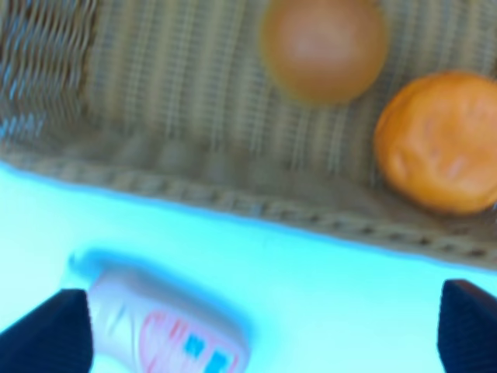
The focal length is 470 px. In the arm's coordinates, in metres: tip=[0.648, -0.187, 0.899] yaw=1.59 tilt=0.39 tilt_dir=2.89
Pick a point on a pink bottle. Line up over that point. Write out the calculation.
Pink bottle: pixel (151, 328)
Going straight down, the gripper lands at: (223, 232)
Gap right in the picture ≈ -0.043 m
Gap up in the picture ≈ -0.048 m
Picture right, in the arm's axes = (cos(yaw), sin(yaw)) = (cos(1.59), sin(1.59)) = (-0.019, 1.000)
Picture up, in the arm's axes = (-sin(yaw), cos(yaw)) = (-1.000, -0.019)
Move = gap right × picture right + gap up × picture up = -0.043 × (-0.019, 1.000) + (-0.048) × (-1.000, -0.019) = (0.049, -0.042) m
Target = tip + move = (0.648, -0.187) + (0.049, -0.042) = (0.697, -0.229) m
Distance to move = √(0.049² + (-0.042)²) = 0.065 m
Lined up before moving (within 0.02 m)? 0.065 ≥ 0.02, so no
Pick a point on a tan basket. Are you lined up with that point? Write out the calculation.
Tan basket: pixel (147, 97)
Going straight down, the gripper lands at: (223, 232)
Gap right in the picture ≈ -0.046 m
Gap up in the picture ≈ 0.084 m
Picture right, in the arm's axes = (cos(yaw), sin(yaw)) = (cos(1.59), sin(1.59)) = (-0.019, 1.000)
Picture up, in the arm's axes = (-sin(yaw), cos(yaw)) = (-1.000, -0.019)
Move = gap right × picture right + gap up × picture up = -0.046 × (-0.019, 1.000) + 0.084 × (-1.000, -0.019) = (-0.083, -0.048) m
Target = tip + move = (0.648, -0.187) + (-0.083, -0.048) = (0.565, -0.235) m
Distance to move = √((-0.083)² + (-0.048)²) = 0.096 m
Lined up (within 0.02 m)? 0.096 ≥ 0.02, so no
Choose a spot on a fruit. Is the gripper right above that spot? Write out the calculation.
Fruit: pixel (436, 135)
Going straight down, the gripper lands at: (223, 232)
Gap right in the picture ≈ 0.104 m
Gap up in the picture ≈ 0.055 m
Picture right, in the arm's axes = (cos(yaw), sin(yaw)) = (cos(1.59), sin(1.59)) = (-0.019, 1.000)
Picture up, in the arm's axes = (-sin(yaw), cos(yaw)) = (-1.000, -0.019)
Move = gap right × picture right + gap up × picture up = 0.104 × (-0.019, 1.000) + 0.055 × (-1.000, -0.019) = (-0.057, 0.103) m
Target = tip + move = (0.648, -0.187) + (-0.057, 0.103) = (0.591, -0.084) m
Distance to move = √((-0.057)² + 0.103²) = 0.118 m
Lined up (within 0.02 m)? 0.118 ≥ 0.02, so no
